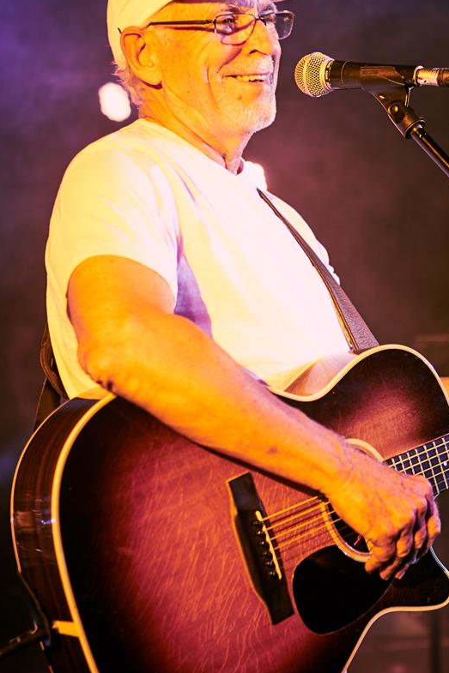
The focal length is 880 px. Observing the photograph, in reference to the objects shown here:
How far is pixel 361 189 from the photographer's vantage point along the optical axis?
629cm

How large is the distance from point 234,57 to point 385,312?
4.30 meters

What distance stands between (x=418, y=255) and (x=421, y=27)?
1643mm

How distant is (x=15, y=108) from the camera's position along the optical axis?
18.6 feet

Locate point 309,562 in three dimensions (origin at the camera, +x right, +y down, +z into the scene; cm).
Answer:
(18, 47, 183)

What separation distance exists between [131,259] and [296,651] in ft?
2.79

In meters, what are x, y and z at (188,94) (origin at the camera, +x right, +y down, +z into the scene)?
(-0.09, -0.62, 2.23)

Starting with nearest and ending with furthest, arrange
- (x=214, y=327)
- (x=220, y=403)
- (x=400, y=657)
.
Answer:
(x=220, y=403) < (x=214, y=327) < (x=400, y=657)

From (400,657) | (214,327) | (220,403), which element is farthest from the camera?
(400,657)

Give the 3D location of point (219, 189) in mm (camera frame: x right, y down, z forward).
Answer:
(-13, -355, 2110)

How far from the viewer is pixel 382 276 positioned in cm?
635

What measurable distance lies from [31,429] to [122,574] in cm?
432

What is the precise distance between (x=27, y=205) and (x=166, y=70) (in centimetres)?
367

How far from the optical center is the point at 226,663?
1688mm

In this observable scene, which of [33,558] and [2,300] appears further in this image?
[2,300]

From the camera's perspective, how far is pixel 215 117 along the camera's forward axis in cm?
223

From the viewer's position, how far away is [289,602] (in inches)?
70.4

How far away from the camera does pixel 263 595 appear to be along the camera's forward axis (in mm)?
1752

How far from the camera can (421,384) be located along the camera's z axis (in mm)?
2072

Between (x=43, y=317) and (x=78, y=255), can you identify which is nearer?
(x=78, y=255)

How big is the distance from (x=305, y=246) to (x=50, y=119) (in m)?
3.81

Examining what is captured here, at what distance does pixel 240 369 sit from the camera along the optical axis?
66.1 inches

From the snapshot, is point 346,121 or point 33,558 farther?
point 346,121
